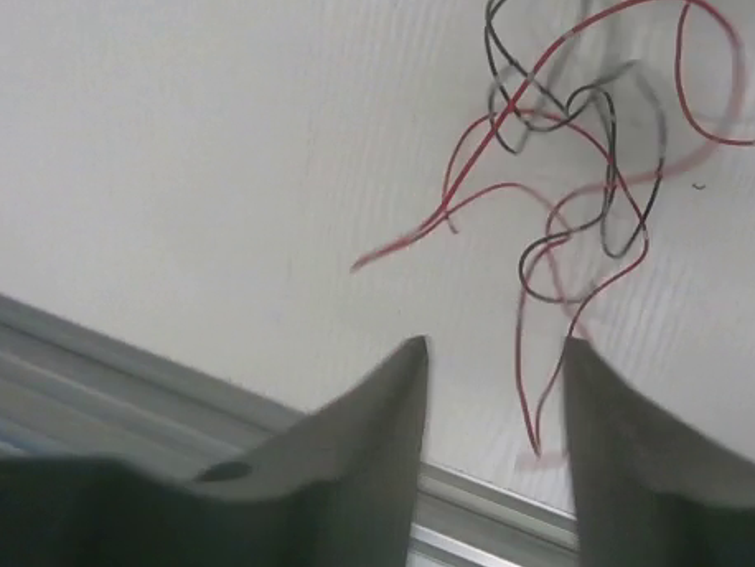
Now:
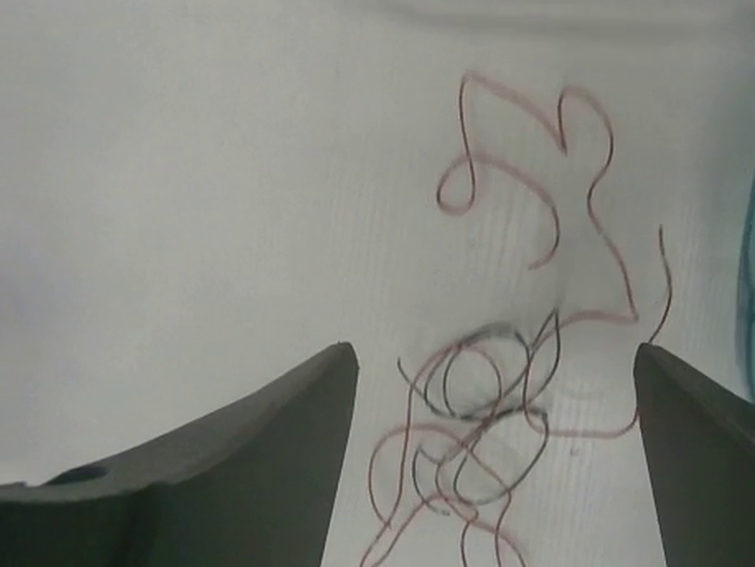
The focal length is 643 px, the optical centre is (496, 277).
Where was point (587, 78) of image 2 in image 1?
out of view
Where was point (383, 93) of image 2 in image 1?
out of view
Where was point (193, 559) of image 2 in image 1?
on the gripper
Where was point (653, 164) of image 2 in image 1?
out of view
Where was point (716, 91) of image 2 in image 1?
out of view
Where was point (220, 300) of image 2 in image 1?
out of view
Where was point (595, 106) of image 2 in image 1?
out of view
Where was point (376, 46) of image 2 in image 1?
out of view
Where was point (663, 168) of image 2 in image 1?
out of view
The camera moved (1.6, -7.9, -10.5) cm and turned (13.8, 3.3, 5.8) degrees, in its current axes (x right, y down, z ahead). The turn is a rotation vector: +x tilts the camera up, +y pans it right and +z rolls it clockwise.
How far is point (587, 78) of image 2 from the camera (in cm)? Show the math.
Match in image 1: out of view, so can't triangulate
Estimated depth ≈ 32.0 cm
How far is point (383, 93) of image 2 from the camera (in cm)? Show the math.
Match in image 1: out of view, so can't triangulate
Estimated depth ≈ 34.0 cm
